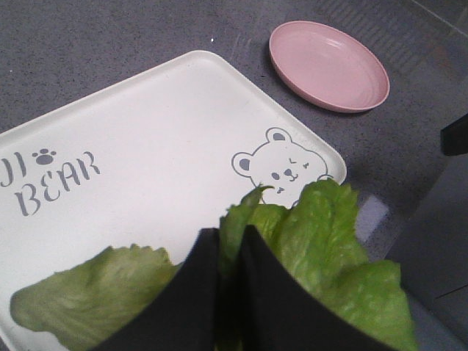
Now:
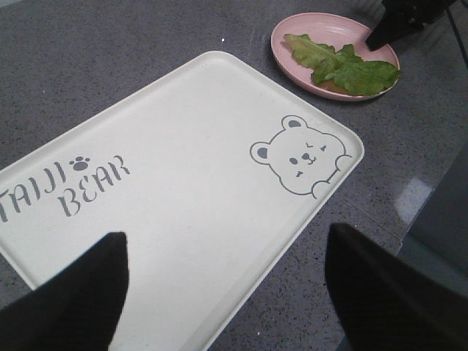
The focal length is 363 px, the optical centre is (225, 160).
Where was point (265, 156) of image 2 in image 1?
[247, 168]
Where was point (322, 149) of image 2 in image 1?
[304, 166]
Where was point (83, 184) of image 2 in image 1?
[46, 181]
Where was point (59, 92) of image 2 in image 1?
[28, 74]
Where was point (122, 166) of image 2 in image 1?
[92, 164]
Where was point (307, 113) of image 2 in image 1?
[292, 127]
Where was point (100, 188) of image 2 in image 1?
[64, 186]
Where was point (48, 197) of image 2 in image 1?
[4, 191]
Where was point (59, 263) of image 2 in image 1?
[9, 269]
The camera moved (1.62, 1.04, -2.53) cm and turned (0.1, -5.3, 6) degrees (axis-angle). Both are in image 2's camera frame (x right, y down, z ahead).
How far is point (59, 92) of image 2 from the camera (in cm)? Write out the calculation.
Same point in image 1: (28, 74)
Lens distortion: small
Corrected for the turn = (28, 74) rotated by (-0.1, 5.3, -6) degrees = (62, 97)
Disparity in y = 97 - 92 = 5 px, too small to triangulate
Estimated depth ≈ 47.0 cm
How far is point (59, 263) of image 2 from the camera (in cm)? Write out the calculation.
Same point in image 1: (9, 269)
Lens distortion: small
Corrected for the turn = (9, 269) rotated by (-0.1, 5.3, -6) degrees = (64, 284)
Disparity in y = 284 - 263 = 21 px
Pixels from centre = 284 - 160 = 124 px
Depth = (focal length * move down - pixels from centre * move ahead) / disparity = (363 * 1.04 - 124 * (-2.53)) / 21 = (377.52 - (-313.72)) / 21 = 691.24 / 21 = 32.9 cm
